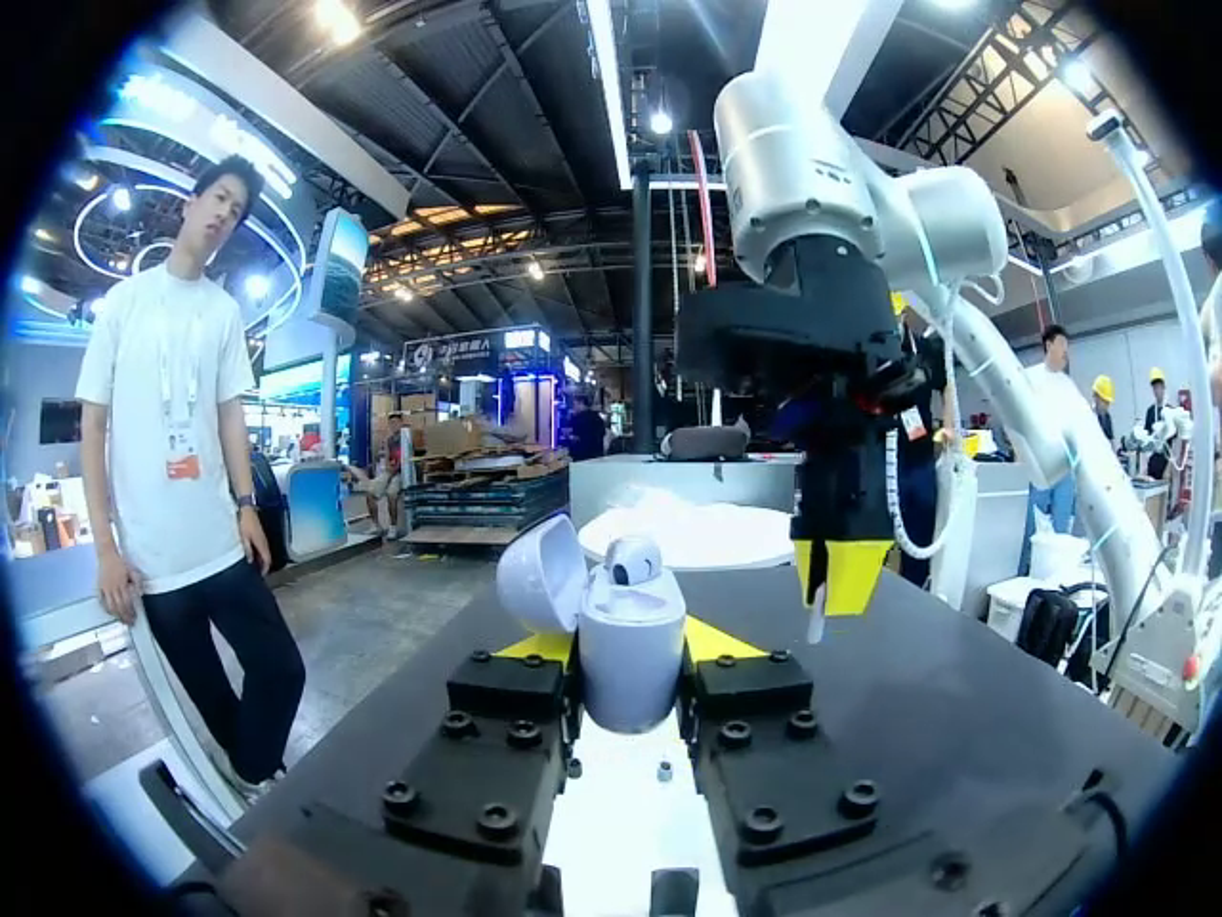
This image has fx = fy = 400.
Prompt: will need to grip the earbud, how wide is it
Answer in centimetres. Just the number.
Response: 1.4

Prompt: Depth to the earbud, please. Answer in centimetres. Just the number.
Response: 9.8

